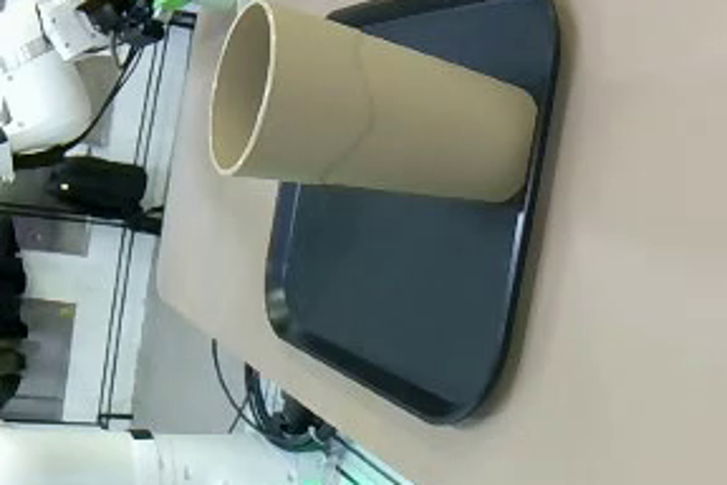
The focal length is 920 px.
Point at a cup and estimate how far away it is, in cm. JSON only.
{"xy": [321, 102], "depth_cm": 40.2}
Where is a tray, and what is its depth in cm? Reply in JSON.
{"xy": [395, 286], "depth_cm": 59.7}
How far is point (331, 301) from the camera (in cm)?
67.7
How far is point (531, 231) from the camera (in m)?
0.47
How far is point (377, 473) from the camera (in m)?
0.89
